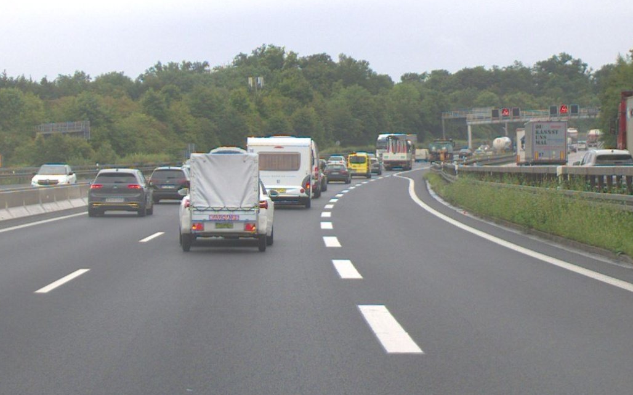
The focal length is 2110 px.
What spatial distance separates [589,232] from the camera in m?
43.2

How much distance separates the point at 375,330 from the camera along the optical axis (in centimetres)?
1999

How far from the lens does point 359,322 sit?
20800 mm

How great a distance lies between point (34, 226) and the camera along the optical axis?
5220 centimetres

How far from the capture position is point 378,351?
58.7 ft

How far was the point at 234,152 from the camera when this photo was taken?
123 feet
